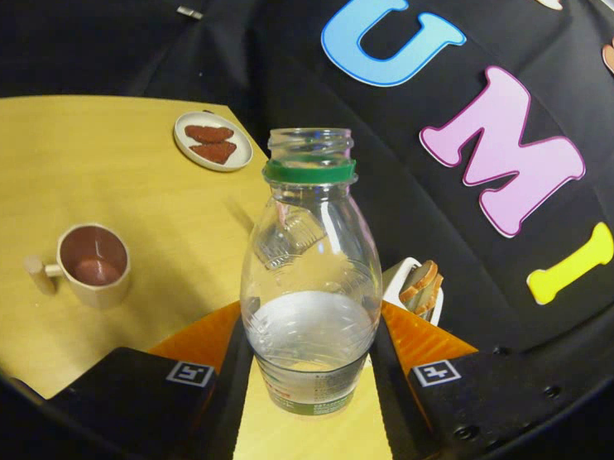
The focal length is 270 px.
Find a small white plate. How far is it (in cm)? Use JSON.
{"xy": [213, 141], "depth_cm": 63.3}
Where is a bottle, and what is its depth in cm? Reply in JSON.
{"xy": [311, 273], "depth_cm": 9.1}
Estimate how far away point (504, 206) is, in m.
0.497
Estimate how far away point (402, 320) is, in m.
0.111
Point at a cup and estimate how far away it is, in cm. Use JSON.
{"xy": [92, 266], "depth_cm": 25.6}
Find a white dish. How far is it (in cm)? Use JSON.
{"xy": [399, 278], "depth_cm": 40.1}
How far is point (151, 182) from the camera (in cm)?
45.4
